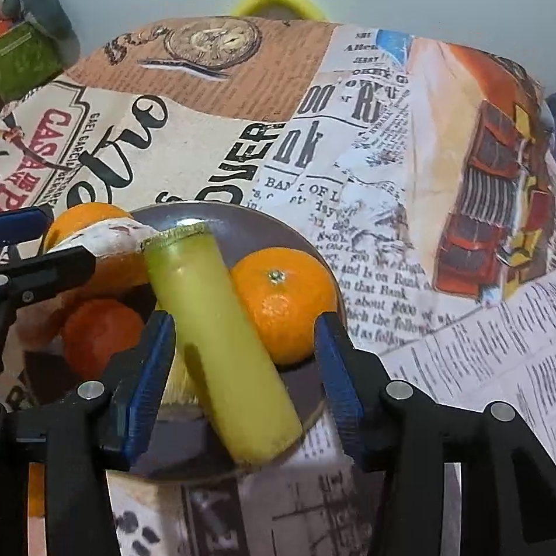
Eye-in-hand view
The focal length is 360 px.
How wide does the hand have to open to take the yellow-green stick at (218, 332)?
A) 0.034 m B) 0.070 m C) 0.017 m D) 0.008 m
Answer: A) 0.034 m
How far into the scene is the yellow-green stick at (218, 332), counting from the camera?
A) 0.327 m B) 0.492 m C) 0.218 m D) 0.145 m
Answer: D) 0.145 m
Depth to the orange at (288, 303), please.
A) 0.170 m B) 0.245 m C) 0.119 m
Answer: A) 0.170 m
